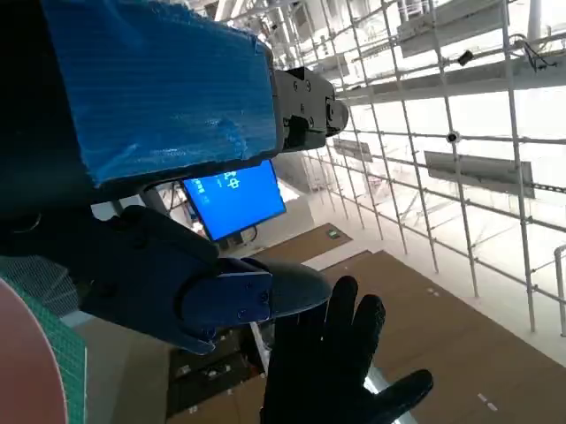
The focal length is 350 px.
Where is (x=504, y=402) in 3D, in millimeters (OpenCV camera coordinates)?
(1242, 1052, 1916)

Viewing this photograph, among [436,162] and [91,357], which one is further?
[436,162]

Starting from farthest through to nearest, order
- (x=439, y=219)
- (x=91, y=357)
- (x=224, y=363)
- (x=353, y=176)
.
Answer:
1. (x=353, y=176)
2. (x=439, y=219)
3. (x=224, y=363)
4. (x=91, y=357)

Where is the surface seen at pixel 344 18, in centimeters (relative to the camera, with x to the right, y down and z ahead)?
(66.3, -207.3, 365.0)

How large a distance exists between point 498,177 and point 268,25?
12.116ft

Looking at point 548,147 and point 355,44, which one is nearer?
point 548,147

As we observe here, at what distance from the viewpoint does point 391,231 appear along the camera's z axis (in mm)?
4065

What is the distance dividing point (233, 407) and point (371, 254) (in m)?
2.068

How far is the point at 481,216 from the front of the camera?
295.8 centimetres

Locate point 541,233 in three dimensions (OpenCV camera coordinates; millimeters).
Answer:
(1864, 140, 2464)

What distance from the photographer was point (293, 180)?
5.111 meters

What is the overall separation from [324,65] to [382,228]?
214.0 centimetres

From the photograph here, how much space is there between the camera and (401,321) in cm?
268.0

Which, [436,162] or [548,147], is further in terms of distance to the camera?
[436,162]

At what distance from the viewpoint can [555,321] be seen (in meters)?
2.378

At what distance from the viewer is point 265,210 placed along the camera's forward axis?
1.431 m

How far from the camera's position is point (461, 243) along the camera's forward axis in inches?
127.95

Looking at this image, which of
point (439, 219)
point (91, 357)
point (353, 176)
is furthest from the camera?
point (353, 176)

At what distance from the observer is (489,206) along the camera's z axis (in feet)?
9.262

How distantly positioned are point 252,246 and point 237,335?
1.695 metres

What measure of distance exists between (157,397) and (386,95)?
3.310 meters

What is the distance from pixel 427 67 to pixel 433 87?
0.169 metres

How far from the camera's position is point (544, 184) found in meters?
2.298
